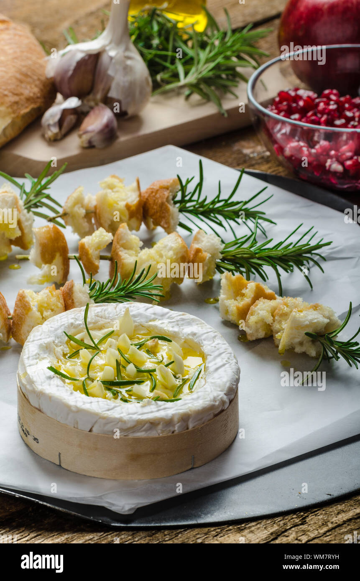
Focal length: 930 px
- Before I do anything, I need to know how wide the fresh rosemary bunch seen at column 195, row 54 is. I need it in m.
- ~0.107 metres.
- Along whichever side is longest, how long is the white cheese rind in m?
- ~0.112 metres.
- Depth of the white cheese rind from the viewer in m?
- ~0.456 metres.
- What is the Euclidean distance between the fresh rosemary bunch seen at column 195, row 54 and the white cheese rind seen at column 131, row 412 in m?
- ~0.405 metres.
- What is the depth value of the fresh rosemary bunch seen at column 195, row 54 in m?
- ~0.768 metres.
